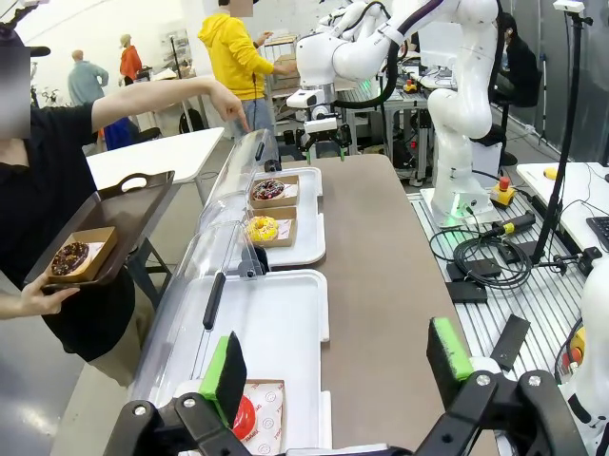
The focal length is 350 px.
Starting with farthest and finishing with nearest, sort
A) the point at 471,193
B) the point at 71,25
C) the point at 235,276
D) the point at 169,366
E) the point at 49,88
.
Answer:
1. the point at 49,88
2. the point at 71,25
3. the point at 471,193
4. the point at 235,276
5. the point at 169,366

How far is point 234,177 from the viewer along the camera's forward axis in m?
0.797

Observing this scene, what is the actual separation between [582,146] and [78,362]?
4637mm

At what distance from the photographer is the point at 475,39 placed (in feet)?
2.315

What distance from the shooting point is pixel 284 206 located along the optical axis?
93.0 centimetres

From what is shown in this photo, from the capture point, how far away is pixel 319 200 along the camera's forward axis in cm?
96.4

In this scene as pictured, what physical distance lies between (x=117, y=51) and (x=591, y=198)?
5.394 meters

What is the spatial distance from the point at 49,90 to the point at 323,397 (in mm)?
5813

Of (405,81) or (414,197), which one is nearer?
(414,197)

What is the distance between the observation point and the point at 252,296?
0.689 metres

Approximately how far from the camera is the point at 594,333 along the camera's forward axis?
0.323 meters

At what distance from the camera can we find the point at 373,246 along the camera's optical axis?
0.784 metres

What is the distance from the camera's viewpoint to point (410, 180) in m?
2.719

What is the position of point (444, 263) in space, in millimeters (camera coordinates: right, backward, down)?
(395, -907, 86)

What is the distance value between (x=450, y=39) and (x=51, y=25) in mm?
5313

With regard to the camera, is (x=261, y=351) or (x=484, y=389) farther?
(x=261, y=351)

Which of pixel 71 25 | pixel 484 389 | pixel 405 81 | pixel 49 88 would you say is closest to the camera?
pixel 484 389

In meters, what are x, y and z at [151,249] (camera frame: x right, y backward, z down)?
(-0.897, -1.906, 0.098)

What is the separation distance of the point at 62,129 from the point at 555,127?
4015mm

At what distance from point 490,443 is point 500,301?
45.8cm

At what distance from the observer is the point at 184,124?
12.701 feet

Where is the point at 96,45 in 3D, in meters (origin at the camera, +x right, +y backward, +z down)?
(-3.002, -3.832, -2.728)

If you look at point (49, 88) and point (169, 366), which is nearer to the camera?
point (169, 366)
